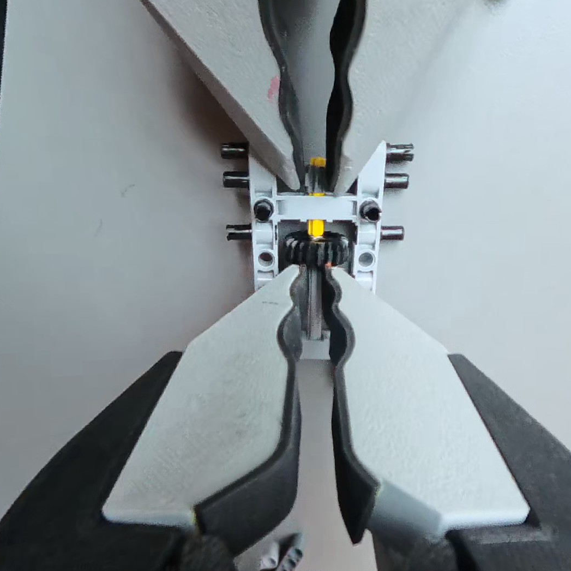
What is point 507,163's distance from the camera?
12.9 centimetres

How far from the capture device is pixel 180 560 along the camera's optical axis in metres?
0.06

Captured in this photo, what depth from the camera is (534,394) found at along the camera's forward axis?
5.74 inches

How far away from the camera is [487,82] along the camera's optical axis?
4.90 inches

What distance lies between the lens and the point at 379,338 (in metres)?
0.10

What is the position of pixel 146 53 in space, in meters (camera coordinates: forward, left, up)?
(0.151, 0.044, 0.074)

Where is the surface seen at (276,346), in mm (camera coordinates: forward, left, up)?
(97, 1, -14)

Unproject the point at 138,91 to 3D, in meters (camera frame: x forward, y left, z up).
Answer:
(0.155, 0.048, 0.064)

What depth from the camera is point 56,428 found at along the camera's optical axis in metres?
0.22

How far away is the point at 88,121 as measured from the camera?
6.46 inches

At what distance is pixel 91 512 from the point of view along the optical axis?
6.4 cm

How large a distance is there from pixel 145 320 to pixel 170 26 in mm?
121

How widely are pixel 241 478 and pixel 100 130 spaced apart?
0.461 feet

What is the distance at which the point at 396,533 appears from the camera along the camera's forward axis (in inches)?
2.59
